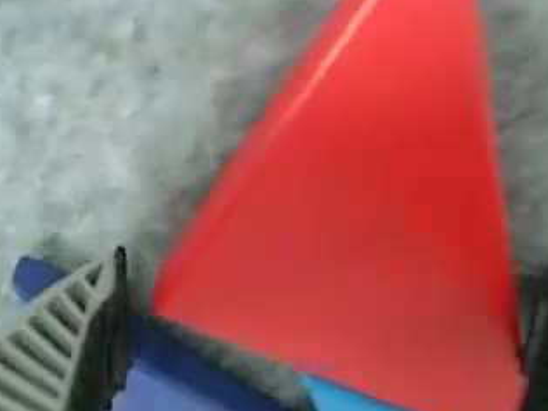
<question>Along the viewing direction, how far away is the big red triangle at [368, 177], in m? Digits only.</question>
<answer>0.101</answer>
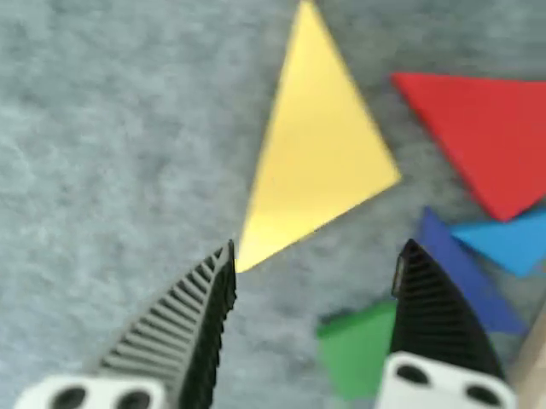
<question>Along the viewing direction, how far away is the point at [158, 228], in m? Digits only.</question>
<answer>0.152</answer>
